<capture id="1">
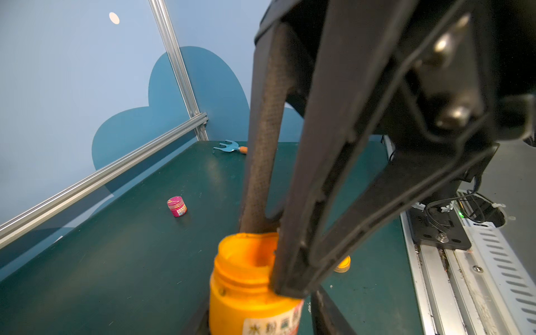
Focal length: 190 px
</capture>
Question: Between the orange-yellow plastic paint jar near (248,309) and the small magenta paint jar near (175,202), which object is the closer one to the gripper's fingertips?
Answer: orange-yellow plastic paint jar

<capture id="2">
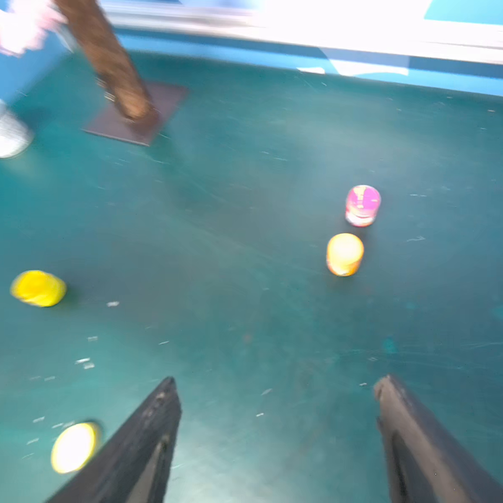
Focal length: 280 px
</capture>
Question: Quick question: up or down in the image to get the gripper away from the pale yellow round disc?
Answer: up

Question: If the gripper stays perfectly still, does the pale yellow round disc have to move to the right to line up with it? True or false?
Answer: true

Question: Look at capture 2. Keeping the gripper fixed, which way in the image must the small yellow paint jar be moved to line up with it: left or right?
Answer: right

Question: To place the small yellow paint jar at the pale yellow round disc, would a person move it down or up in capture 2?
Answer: down

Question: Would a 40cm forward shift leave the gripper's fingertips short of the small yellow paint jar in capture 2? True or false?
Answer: false

